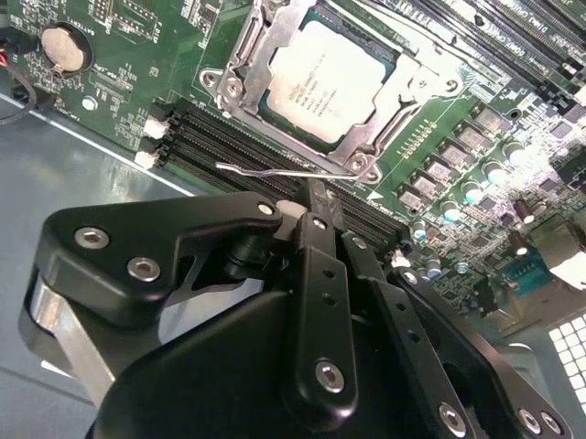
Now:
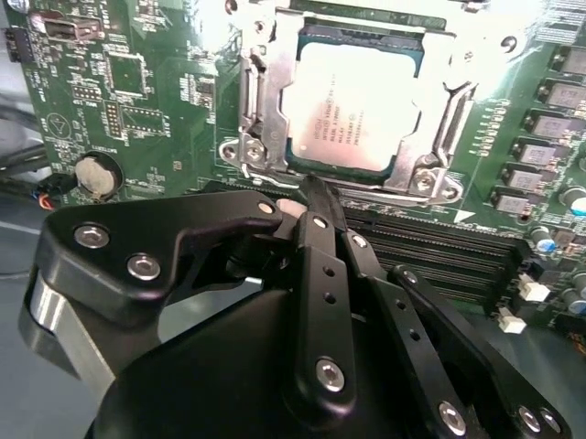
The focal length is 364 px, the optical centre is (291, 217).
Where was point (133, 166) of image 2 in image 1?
[106, 55]
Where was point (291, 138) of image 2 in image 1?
[270, 90]
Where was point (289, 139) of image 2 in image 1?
[268, 91]
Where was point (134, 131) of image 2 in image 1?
[120, 22]
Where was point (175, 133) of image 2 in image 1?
[162, 42]
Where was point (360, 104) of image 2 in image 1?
[334, 86]
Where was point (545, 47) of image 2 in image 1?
[472, 98]
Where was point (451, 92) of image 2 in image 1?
[402, 104]
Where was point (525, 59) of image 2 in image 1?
[456, 101]
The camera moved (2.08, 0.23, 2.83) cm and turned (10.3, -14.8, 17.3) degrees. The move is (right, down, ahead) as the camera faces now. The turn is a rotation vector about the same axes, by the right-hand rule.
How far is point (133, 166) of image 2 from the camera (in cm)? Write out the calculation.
Same point in image 1: (106, 55)
Lens distortion: small
Without the rotation = (106, 55) rotated by (-10.3, 14.8, -17.3) degrees = (193, 179)
Shift in x = 193 − 133 = 60 px
Pixels from centre = 193 − 291 = -98 px
Depth = (focal length × move right − pixels from centre × move ahead) / shift = (364 × 2.08 − (-98) × 2.83) / 60 = (757.12 − (-277.34)) / 60 = 1034.46 / 60 = 17.2 cm
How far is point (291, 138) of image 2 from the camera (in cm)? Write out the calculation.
Same point in image 1: (270, 90)
Lens distortion: small
Without the rotation = (270, 90) rotated by (-10.3, 14.8, -17.3) degrees = (336, 156)
Shift in x = 336 − 291 = 45 px
Pixels from centre = 336 − 291 = 45 px
Depth = (focal length × move right − pixels from centre × move ahead) / shift = (364 × 2.08 − 45 × 2.83) / 45 = (757.12 − 127.35) / 45 = 629.77 / 45 = 14.0 cm
